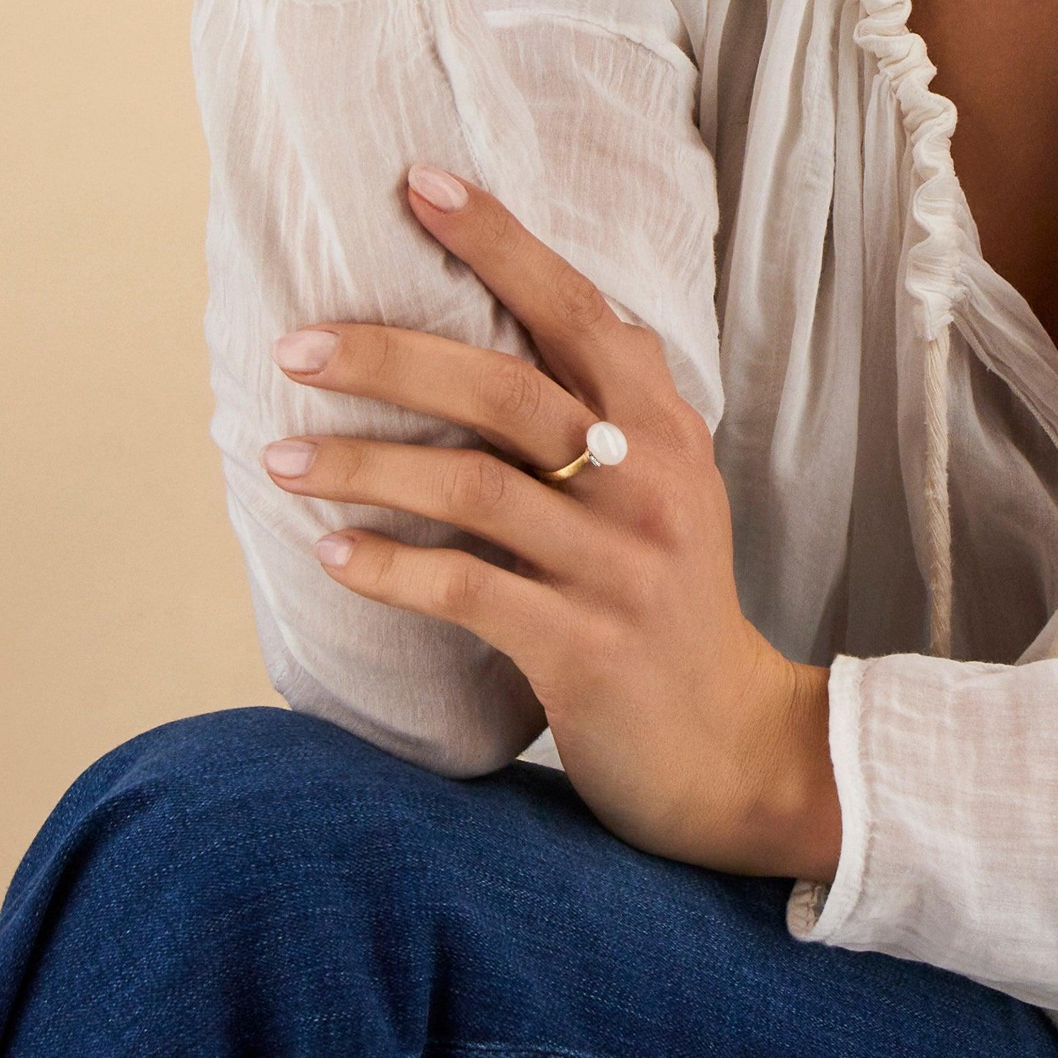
Operator: Say the depth of the blouse cuff.
[a] 39.6 cm
[b] 77.4 cm
Robot: [a] 39.6 cm
Operator: Tell me the distance from the viewpoint to the ring.
[a] 4.4 cm
[b] 18.6 cm
[c] 38.3 cm
[d] 9.0 cm
Robot: [c] 38.3 cm
Operator: distance camera pixel (503, 410)
[a] 19.5 cm
[b] 72.7 cm
[c] 37.7 cm
Robot: [c] 37.7 cm
Operator: Can you tell how far pixel (627, 614) is from the camera?
[a] 82.2 cm
[b] 39.4 cm
[c] 18.9 cm
Robot: [b] 39.4 cm
Operator: What's the range from the camera to pixel (433, 481)?
[a] 61.4 cm
[b] 37.1 cm
Robot: [b] 37.1 cm
